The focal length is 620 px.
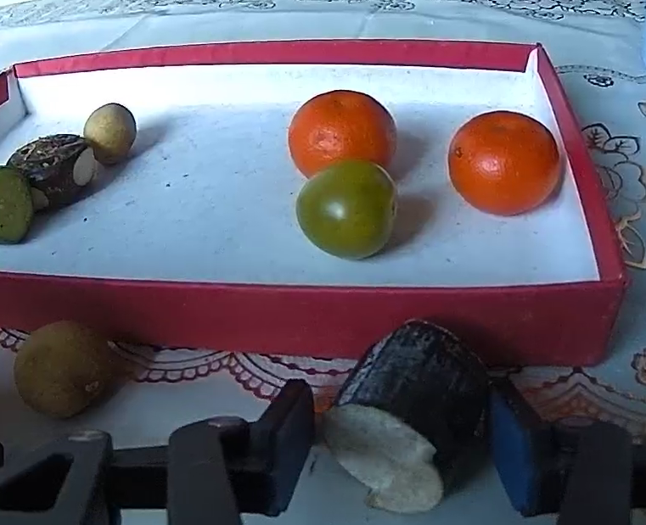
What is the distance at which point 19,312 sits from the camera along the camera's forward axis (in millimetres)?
196

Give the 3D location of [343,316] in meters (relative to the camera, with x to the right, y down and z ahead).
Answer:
(0.005, 0.015, 0.170)

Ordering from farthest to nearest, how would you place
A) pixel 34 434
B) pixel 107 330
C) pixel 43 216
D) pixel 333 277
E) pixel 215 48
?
pixel 215 48 → pixel 43 216 → pixel 333 277 → pixel 107 330 → pixel 34 434

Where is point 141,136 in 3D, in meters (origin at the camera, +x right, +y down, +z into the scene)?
(-0.097, -0.066, 0.321)

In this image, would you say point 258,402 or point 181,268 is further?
point 181,268

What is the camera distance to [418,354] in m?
0.13

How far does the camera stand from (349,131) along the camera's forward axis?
236 mm

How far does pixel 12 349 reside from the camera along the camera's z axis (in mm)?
202

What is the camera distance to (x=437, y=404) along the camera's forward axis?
0.12 meters

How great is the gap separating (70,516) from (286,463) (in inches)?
1.74

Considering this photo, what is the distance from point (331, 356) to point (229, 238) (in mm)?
76

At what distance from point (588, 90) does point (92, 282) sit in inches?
11.13

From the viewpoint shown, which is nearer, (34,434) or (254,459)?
(254,459)

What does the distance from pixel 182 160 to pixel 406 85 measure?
0.12m

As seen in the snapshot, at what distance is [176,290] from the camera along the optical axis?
17.2 centimetres

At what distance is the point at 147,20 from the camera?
1.650 feet

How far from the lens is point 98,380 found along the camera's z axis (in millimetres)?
175

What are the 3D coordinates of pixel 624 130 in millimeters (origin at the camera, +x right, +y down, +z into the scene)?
(150, -66, 286)

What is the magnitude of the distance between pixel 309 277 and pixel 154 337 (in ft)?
0.19

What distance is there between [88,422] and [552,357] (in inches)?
5.38

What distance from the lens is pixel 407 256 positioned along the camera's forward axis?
0.22 m

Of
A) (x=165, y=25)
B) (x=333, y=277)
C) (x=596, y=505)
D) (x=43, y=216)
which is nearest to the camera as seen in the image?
(x=596, y=505)

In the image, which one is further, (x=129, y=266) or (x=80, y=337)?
(x=129, y=266)
